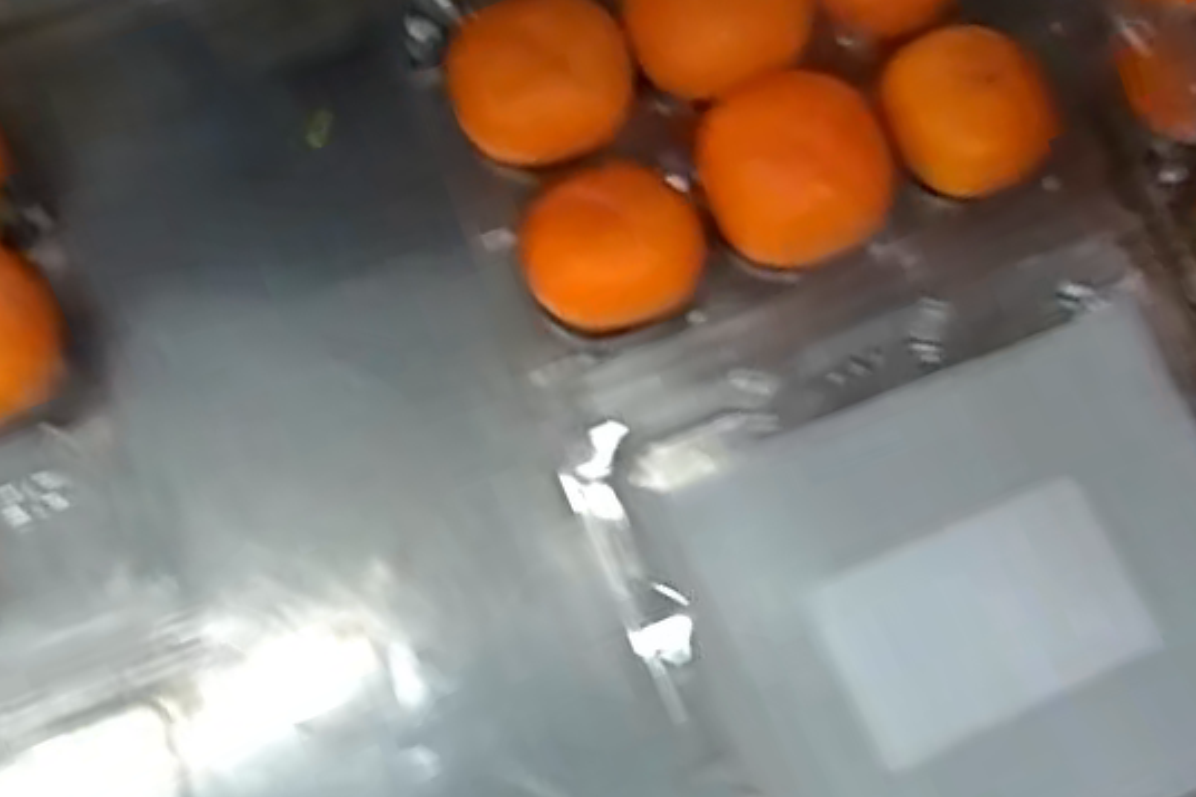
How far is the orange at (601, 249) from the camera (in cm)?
40.6
